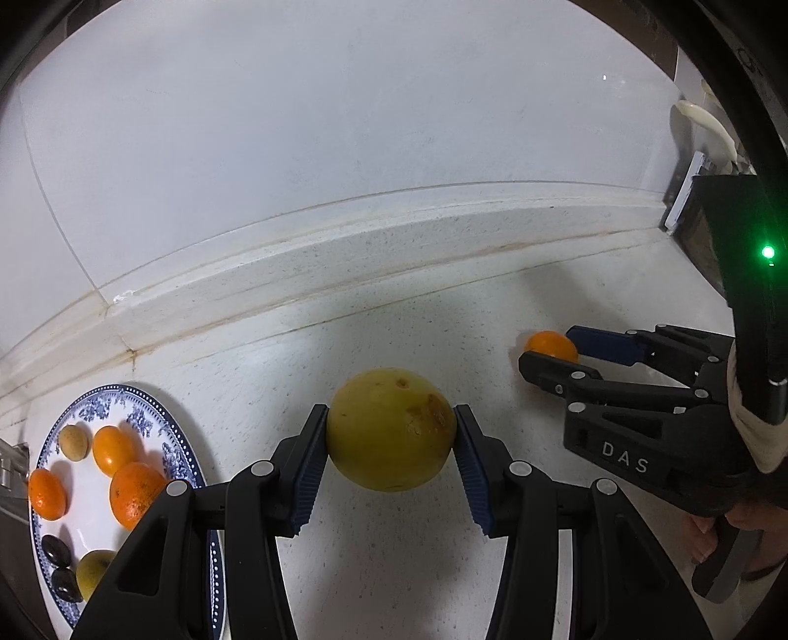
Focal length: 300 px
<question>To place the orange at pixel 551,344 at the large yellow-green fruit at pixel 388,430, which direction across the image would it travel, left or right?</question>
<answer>Left.</answer>
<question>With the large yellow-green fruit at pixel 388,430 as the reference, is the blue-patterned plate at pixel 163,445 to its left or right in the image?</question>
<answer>Left.</answer>
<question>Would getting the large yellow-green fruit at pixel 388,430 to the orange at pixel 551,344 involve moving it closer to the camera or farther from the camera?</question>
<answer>Farther.</answer>
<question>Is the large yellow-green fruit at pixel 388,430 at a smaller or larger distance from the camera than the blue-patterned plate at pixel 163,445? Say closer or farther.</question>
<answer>Closer.</answer>
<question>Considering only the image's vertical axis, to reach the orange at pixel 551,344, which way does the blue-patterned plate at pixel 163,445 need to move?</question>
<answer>Up.</answer>
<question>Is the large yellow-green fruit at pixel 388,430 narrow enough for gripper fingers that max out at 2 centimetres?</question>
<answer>No.</answer>
